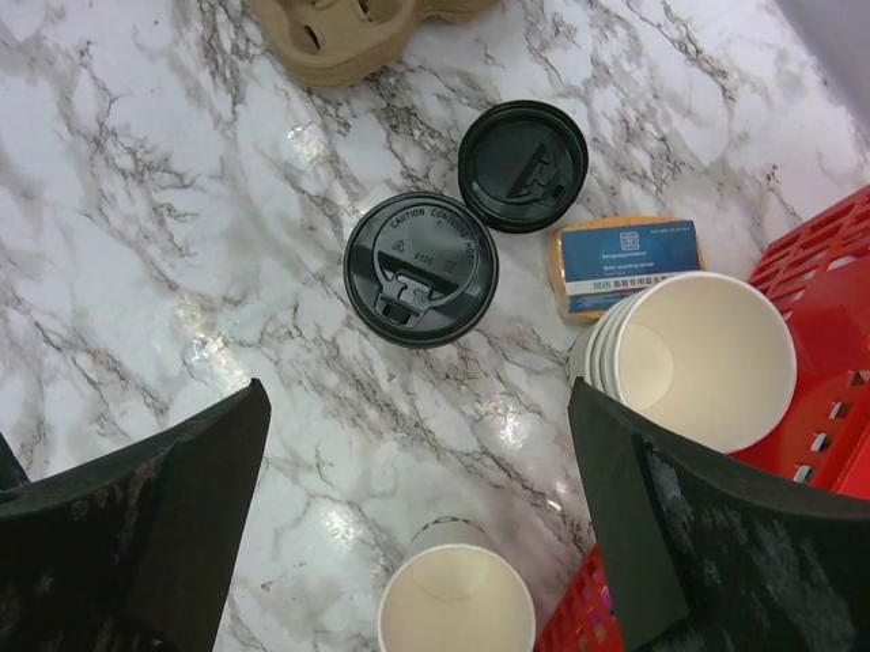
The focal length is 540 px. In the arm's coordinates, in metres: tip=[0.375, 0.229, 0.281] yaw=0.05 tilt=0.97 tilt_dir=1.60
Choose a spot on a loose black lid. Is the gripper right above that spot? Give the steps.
Loose black lid: pixel (524, 165)
Spot straight below the gripper: (423, 390)
Gap right in the picture ≈ 0.075 m
Gap up in the picture ≈ 0.163 m
Picture right, in the arm's axes = (cos(yaw), sin(yaw)) = (cos(0.05), sin(0.05)) = (0.999, 0.050)
Picture up, in the arm's axes = (-sin(yaw), cos(yaw)) = (-0.050, 0.999)
Move = gap right × picture right + gap up × picture up = 0.075 × (0.999, 0.050) + 0.163 × (-0.050, 0.999) = (0.067, 0.167) m
Target = tip + move = (0.375, 0.229) + (0.067, 0.167) = (0.442, 0.396) m
Distance to move = √(0.067² + 0.167²) = 0.180 m
Lined up (within 0.02 m)? 0.180 ≥ 0.02, so no
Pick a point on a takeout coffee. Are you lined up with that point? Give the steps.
Takeout coffee: pixel (418, 268)
Spot straight below the gripper: (423, 390)
Gap right in the picture ≈ -0.002 m
Gap up in the picture ≈ 0.069 m
Picture right, in the arm's axes = (cos(yaw), sin(yaw)) = (cos(0.05), sin(0.05)) = (0.999, 0.050)
Picture up, in the arm's axes = (-sin(yaw), cos(yaw)) = (-0.050, 0.999)
Move = gap right × picture right + gap up × picture up = -0.002 × (0.999, 0.050) + 0.069 × (-0.050, 0.999) = (-0.005, 0.069) m
Target = tip + move = (0.375, 0.229) + (-0.005, 0.069) = (0.370, 0.298) m
Distance to move = √((-0.005)² + 0.069²) = 0.069 m
Lined up (within 0.02 m)? 0.069 ≥ 0.02, so no
